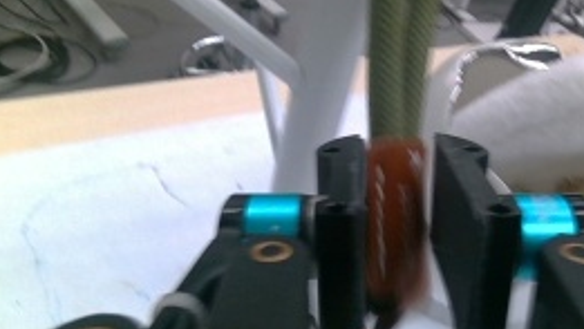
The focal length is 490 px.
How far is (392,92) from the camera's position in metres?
0.113

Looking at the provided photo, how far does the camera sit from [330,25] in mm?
140

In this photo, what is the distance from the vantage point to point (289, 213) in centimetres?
8.9

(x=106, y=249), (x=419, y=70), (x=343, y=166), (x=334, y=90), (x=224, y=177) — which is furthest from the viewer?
(x=224, y=177)

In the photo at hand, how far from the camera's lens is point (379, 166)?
0.104 m

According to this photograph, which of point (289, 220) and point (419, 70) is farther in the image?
point (419, 70)

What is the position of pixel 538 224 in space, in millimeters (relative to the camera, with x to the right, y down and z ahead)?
(42, 10, 78)

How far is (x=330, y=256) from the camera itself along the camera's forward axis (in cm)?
8.3

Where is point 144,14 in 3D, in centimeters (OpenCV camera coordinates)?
(-47.6, -49.1, 167.7)

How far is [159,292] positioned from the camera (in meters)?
0.245

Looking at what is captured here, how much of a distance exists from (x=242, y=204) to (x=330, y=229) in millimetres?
19

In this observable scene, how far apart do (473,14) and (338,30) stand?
7.680ft

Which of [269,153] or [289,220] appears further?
[269,153]

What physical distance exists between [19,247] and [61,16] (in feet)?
4.875

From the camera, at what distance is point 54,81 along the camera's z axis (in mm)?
1337

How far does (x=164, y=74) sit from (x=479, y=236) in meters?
1.453

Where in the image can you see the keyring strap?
(397, 209)

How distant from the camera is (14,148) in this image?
29.9 centimetres
